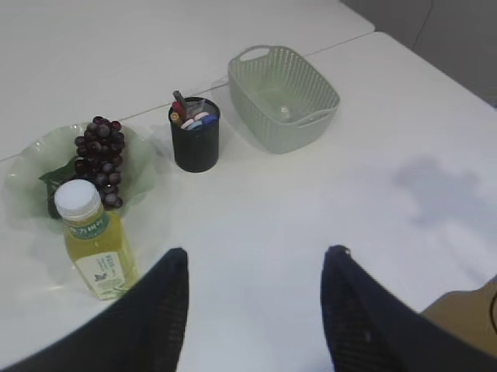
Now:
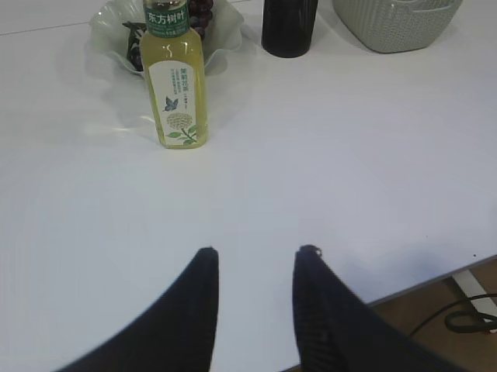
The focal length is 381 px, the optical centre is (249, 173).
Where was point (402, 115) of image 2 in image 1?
[303, 219]
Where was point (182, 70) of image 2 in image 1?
[107, 256]
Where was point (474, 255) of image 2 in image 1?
hidden
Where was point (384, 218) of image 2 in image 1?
[299, 332]
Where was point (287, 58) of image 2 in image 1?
[200, 172]
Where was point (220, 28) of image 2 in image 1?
[134, 157]
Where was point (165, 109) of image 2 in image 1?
[96, 281]
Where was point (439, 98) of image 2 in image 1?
[331, 194]
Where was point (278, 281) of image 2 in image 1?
out of view
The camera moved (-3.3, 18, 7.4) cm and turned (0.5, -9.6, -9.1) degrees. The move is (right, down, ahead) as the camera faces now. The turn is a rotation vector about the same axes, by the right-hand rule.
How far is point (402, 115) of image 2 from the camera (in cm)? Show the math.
In image 1: (303, 219)
Lens distortion: small
With the camera's turn undone = (303, 219) rotated by (-0.5, 9.6, 9.1) degrees = (361, 238)
Shift in y = 238 - 115 = 123 px
Pixels from centre = 238 - 173 = 65 px
Depth = (focal length * move down - pixels from centre * move ahead) / shift = (381 * 18 - 65 * 7.4) / 123 = (6858 - 481) / 123 = 6377 / 123 = 51.8 cm
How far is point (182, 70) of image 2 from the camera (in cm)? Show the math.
In image 1: (107, 256)
Lens distortion: small
With the camera's turn undone = (107, 256) rotated by (-0.5, 9.6, 9.1) degrees = (165, 238)
Shift in y = 238 - 70 = 168 px
Pixels from centre = 238 - 173 = 65 px
Depth = (focal length * move down - pixels from centre * move ahead) / shift = (381 * 18 - 65 * 7.4) / 168 = (6858 - 481) / 168 = 6377 / 168 = 38.0 cm
